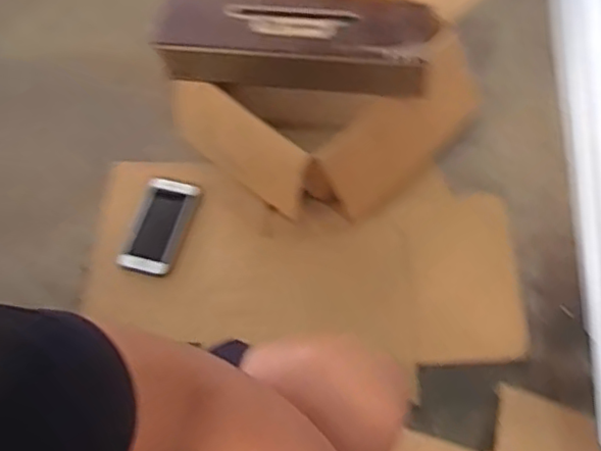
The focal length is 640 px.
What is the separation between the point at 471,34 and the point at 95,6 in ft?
2.650

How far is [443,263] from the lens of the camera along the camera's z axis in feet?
3.065

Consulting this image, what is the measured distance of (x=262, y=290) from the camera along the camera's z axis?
37.69 inches

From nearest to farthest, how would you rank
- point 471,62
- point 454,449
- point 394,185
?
point 454,449 < point 394,185 < point 471,62

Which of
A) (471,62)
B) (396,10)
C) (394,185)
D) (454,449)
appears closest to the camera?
(454,449)

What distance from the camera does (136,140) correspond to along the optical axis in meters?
1.091

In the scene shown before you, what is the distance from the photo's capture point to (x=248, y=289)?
0.960 m

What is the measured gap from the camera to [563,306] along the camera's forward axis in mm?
870

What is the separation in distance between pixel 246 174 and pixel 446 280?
35.0 cm

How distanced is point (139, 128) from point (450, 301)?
0.591 metres

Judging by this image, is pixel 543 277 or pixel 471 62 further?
pixel 471 62

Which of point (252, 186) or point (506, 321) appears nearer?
point (506, 321)

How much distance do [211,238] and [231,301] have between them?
4.18 inches

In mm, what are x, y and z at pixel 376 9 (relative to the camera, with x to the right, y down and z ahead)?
(103, -295, 864)

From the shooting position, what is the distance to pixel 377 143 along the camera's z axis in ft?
2.933

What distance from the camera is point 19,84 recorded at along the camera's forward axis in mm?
1256

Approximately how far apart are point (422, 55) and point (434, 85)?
1.79 inches

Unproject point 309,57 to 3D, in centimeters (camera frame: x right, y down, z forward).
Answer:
(1.3, -22.8, 86.6)

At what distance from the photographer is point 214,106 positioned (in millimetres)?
1052

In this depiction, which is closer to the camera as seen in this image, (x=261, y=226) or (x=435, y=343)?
(x=435, y=343)

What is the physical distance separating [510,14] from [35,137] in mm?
872

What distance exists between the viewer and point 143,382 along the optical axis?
357 mm

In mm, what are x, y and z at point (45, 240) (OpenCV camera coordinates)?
(-414, 24, 1071)
